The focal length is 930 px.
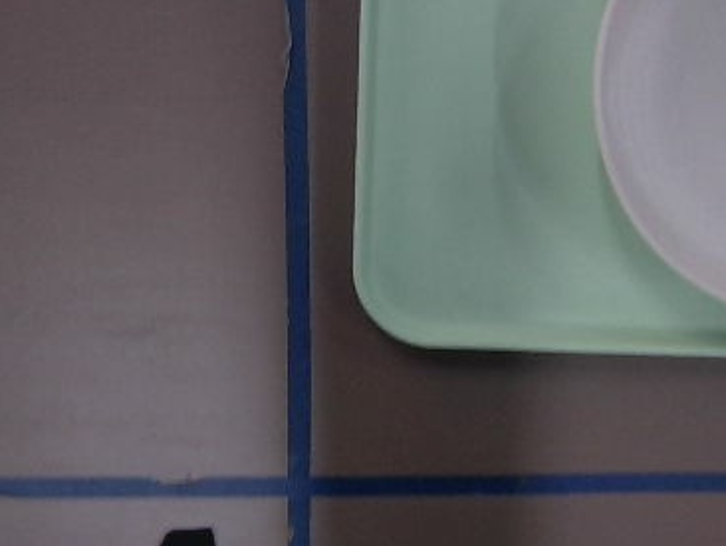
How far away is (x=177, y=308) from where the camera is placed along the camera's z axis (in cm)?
40.0

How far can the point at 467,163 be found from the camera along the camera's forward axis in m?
0.388

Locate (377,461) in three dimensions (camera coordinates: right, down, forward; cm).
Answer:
(0.7, 8.4, 41.1)

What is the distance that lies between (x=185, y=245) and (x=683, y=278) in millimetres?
214

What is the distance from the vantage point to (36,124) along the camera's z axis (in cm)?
38.9

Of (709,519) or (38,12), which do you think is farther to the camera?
(709,519)

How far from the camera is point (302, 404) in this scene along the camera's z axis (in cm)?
40.7

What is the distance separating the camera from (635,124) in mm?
382

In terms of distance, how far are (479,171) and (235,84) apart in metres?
0.106

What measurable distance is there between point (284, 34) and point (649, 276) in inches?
7.24

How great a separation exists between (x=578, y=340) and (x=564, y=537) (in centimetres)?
9.6

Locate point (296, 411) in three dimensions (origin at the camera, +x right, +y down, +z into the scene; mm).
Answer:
(-29, 61, 407)

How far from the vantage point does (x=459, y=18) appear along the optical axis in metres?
0.380

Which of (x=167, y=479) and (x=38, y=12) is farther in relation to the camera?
(x=167, y=479)

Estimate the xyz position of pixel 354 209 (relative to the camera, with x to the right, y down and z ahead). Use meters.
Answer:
(-0.004, -0.027, 0.395)

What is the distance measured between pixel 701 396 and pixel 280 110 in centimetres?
22.3

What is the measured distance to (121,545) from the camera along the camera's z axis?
415mm

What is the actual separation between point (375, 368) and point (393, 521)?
72 millimetres

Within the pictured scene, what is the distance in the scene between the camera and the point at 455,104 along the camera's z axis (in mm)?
385

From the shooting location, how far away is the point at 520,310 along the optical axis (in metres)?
0.397
